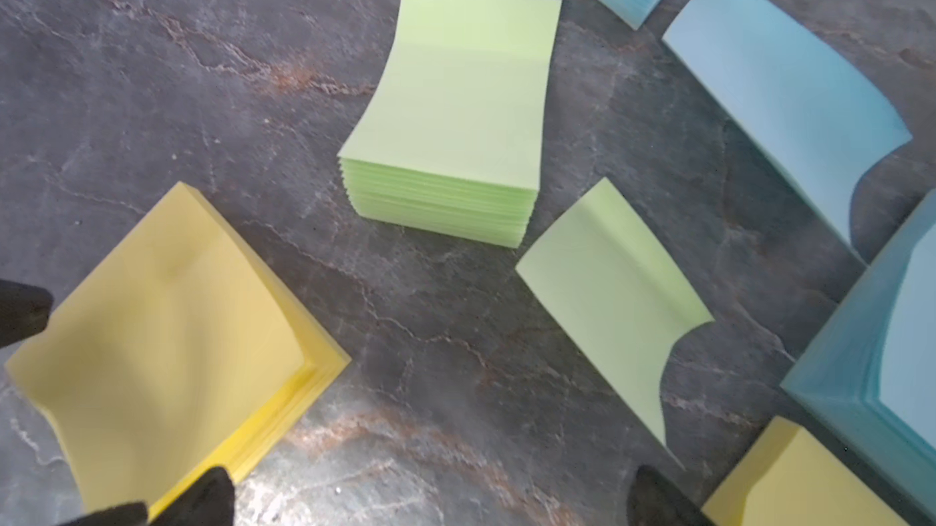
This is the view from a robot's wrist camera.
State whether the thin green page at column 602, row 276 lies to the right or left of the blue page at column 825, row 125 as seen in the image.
left
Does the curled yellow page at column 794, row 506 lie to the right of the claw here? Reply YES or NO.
YES
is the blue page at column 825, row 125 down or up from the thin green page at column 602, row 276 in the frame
up
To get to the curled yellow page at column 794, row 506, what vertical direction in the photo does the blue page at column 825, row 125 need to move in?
down
